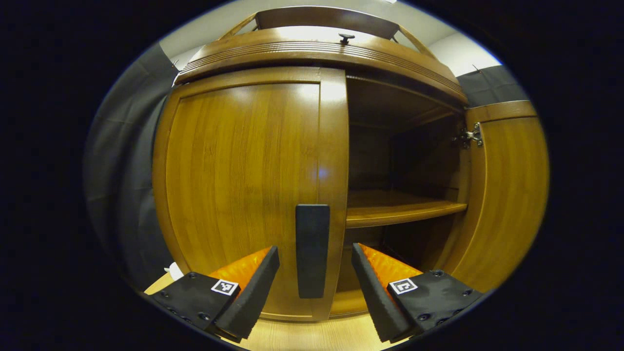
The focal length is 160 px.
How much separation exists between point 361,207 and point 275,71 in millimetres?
269

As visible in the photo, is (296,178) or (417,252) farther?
(417,252)

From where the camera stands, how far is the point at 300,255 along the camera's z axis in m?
0.13

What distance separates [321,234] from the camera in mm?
134

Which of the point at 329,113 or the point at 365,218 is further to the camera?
the point at 365,218

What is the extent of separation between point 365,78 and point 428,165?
32.1 cm

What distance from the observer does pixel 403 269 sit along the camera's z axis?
7.9cm

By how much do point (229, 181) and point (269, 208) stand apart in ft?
0.19

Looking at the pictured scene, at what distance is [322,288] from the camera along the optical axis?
13.7cm

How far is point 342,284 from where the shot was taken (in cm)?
33.8

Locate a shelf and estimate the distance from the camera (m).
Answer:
(399, 207), 0.241 m

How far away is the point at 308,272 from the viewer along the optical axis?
0.442 ft

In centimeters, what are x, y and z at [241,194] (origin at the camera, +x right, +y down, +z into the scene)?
(-8.0, 2.1, 16.3)

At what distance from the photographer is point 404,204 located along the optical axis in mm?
266

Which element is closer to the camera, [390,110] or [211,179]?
[211,179]

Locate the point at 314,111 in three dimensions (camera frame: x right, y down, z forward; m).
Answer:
(0.002, -0.087, 0.164)

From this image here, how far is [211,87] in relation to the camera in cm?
14.4

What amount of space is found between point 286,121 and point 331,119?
0.169ft
